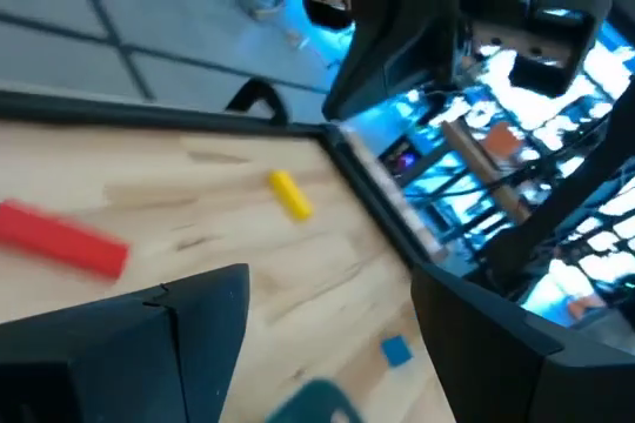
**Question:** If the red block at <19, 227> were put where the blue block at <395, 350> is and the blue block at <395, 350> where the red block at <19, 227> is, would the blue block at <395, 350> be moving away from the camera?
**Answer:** no

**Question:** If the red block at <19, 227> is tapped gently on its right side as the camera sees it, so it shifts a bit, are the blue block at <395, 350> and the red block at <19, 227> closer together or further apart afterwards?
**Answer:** further apart

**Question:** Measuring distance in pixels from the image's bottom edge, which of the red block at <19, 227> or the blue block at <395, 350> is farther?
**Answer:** the red block

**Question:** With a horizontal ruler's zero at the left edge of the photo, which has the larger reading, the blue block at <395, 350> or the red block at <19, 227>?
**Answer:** the blue block

